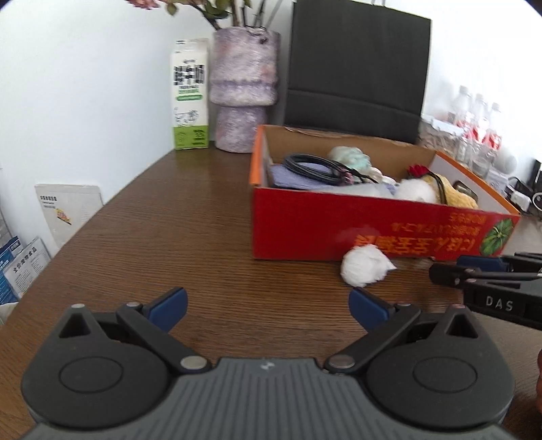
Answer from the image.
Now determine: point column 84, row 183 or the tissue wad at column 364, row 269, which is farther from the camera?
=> point column 84, row 183
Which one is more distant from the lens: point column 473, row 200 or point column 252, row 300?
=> point column 473, row 200
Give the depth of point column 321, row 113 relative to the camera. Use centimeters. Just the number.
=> 40.7
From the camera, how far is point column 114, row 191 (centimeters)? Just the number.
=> 67.5
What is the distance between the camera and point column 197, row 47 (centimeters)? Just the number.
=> 37.7
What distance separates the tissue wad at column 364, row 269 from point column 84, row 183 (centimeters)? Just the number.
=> 86.0
